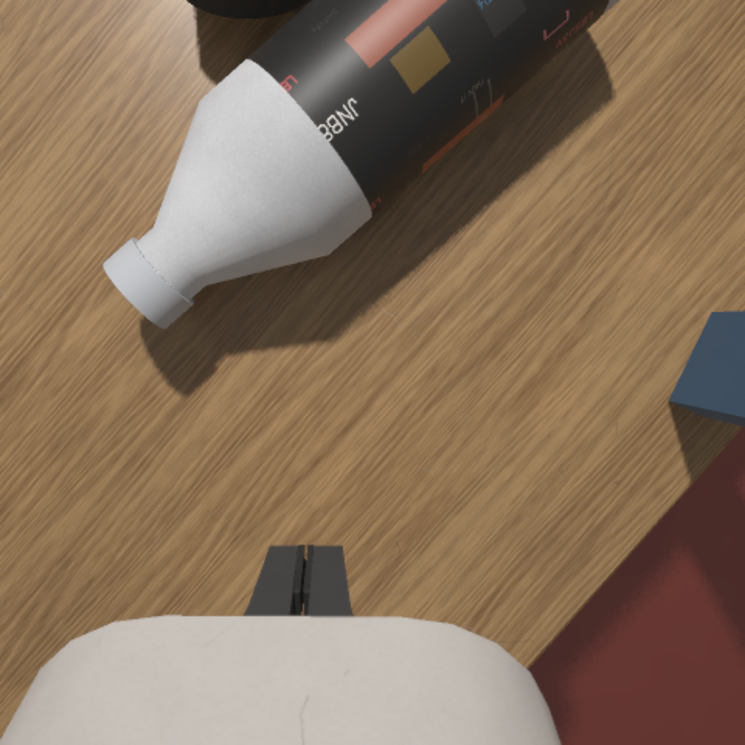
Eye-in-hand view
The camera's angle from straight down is 5°.
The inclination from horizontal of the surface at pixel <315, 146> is 16°.
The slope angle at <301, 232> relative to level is 55°.
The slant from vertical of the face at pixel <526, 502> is 90°.
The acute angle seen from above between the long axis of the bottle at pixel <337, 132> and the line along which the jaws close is 41°.
